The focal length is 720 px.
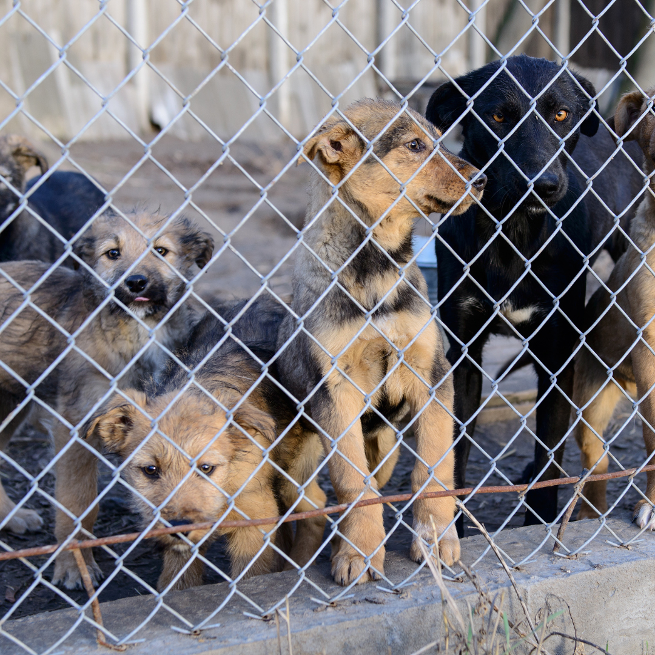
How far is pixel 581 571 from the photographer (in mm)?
2539

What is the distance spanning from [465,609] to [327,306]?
1208 mm

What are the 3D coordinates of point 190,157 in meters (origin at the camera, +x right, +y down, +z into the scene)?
(-2.36, -2.94, 12.41)

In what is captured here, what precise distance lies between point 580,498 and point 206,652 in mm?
2488

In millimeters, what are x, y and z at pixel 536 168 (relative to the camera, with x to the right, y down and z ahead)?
(887, -676, 3053)

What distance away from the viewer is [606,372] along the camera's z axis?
3658 mm

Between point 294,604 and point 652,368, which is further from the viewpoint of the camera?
point 652,368

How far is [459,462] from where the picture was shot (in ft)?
11.3

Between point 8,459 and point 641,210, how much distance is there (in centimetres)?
287

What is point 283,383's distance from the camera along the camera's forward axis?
3307mm

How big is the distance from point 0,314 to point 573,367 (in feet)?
9.63

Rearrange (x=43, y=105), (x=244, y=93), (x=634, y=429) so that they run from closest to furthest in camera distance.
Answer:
(x=634, y=429) → (x=43, y=105) → (x=244, y=93)

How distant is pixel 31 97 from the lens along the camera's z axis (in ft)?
38.4

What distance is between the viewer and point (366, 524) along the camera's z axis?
267 cm

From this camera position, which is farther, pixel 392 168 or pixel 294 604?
pixel 392 168

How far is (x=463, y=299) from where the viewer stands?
3400 millimetres

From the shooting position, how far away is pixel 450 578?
2.50 metres

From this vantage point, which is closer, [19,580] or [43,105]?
[19,580]

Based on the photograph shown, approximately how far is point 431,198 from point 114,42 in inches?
457

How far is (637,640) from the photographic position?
8.54 ft

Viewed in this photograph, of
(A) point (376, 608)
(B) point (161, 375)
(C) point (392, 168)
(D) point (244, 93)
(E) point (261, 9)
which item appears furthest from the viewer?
(D) point (244, 93)

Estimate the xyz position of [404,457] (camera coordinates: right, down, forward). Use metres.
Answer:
(0.51, 0.87, 4.79)

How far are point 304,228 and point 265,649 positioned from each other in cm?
136
